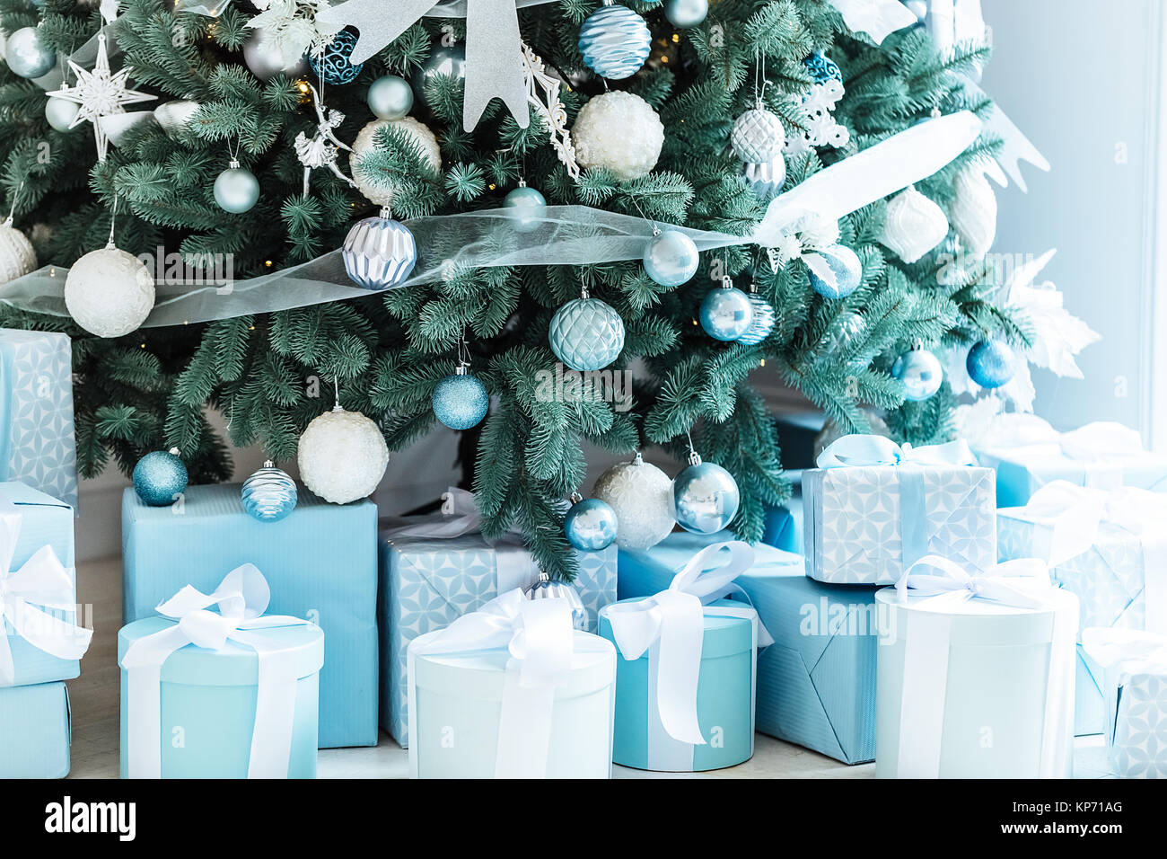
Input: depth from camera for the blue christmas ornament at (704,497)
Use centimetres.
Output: 194.1 cm.
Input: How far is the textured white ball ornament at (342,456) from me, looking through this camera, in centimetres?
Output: 188.8 cm.
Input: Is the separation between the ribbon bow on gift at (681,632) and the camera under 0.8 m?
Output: Nope.
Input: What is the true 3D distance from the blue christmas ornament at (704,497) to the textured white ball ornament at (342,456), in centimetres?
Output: 38.3 cm.
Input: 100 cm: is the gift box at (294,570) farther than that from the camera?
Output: Yep.
